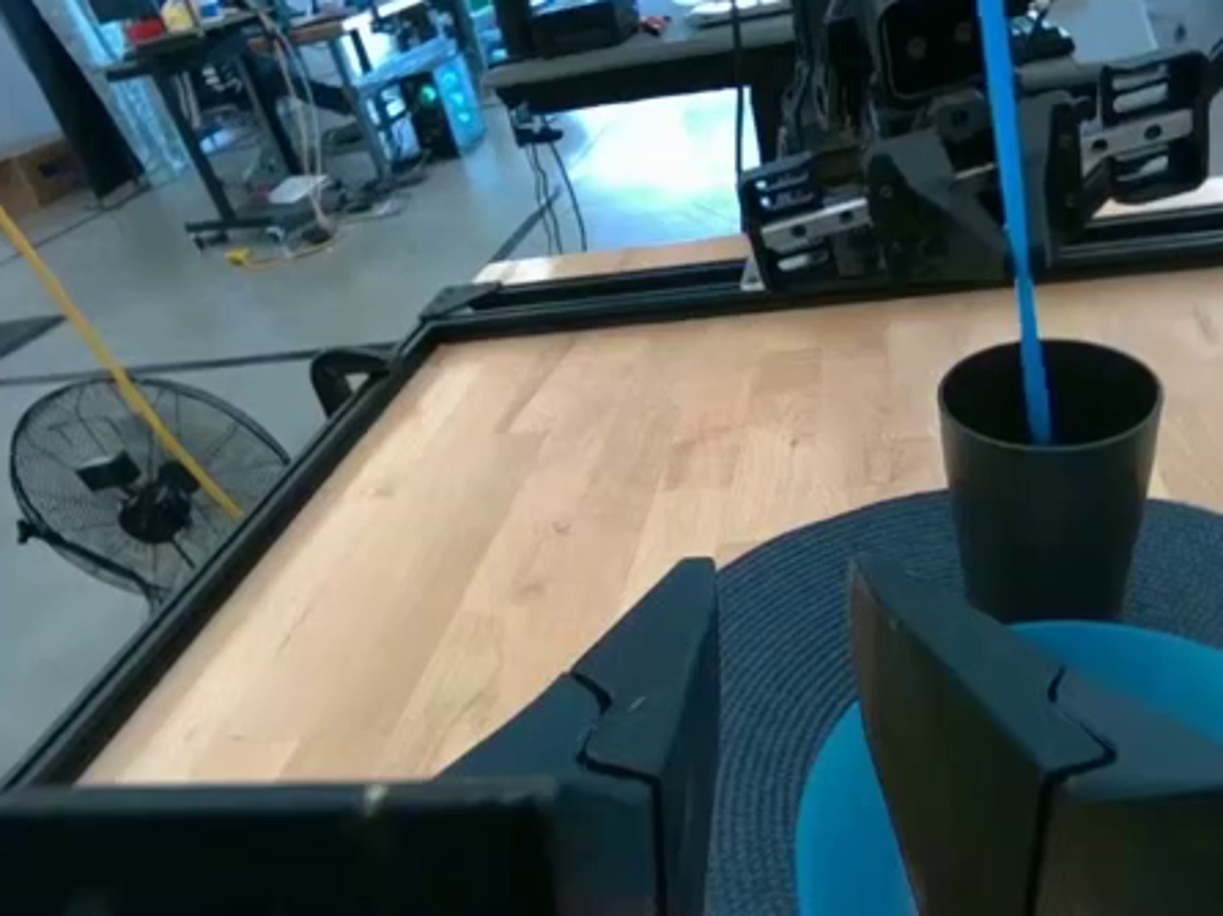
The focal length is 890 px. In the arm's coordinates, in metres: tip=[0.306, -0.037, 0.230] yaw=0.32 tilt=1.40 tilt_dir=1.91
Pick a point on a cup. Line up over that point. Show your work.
Cup: at (1048, 500)
Going straight down, the gripper lands: below the image
Error right in the image ~ 0.094 m
Error up in the image ~ 0.163 m
Image right, in the arm's axes = (cos(yaw), sin(yaw)) = (cos(0.32), sin(0.32)) = (0.949, 0.315)
Image up, in the arm's axes = (-sin(yaw), cos(yaw)) = (-0.315, 0.949)
Move = error right * image right + error up * image up = 0.094 * (0.949, 0.315) + 0.163 * (-0.315, 0.949) = (0.038, 0.184) m
New position = tip + move = (0.306, -0.037) + (0.038, 0.184) = (0.344, 0.147) m
Distance to move = sqrt(0.038**2 + 0.184**2) = 0.188 m
Lined up before moving (within 0.02 m)? 0.188 >= 0.02, so no
